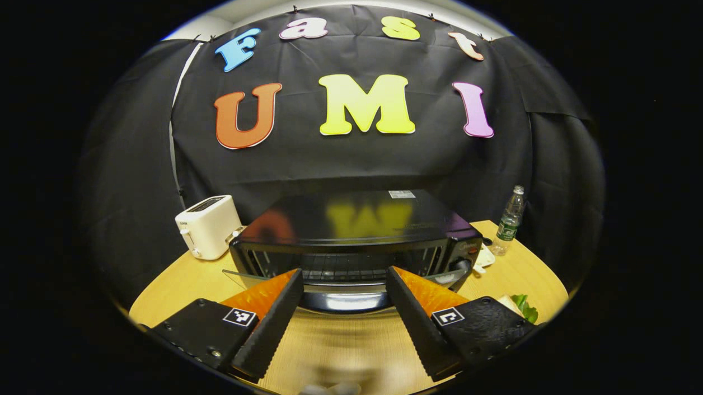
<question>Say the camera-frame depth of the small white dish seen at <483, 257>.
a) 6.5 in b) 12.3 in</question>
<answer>b</answer>
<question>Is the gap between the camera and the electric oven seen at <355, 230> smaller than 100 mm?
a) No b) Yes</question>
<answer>a</answer>
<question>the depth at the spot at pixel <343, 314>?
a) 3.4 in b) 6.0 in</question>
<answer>b</answer>
